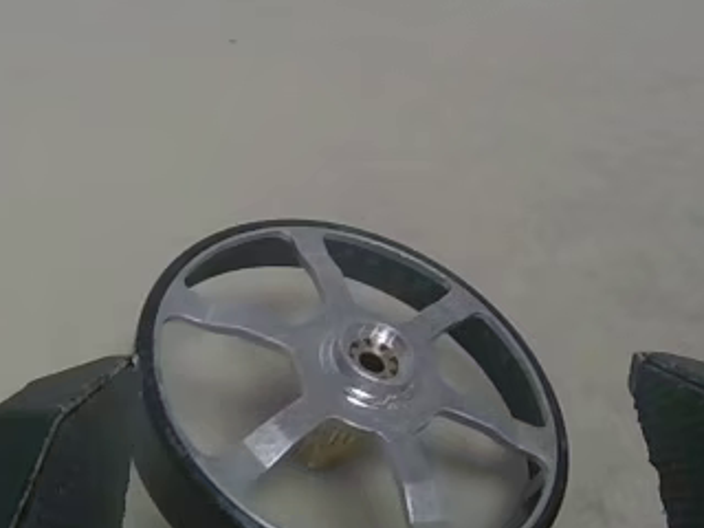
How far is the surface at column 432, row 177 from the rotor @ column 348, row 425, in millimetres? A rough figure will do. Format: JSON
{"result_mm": 121}

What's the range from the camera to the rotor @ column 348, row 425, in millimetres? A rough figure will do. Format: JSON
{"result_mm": 118}

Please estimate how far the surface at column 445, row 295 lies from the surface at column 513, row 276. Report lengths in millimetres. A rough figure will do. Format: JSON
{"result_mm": 52}

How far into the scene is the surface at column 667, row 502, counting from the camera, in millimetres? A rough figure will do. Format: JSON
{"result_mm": 96}

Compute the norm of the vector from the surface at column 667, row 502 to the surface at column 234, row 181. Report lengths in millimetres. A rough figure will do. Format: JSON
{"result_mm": 141}

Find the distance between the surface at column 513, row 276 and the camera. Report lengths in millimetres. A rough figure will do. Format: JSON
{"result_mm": 195}

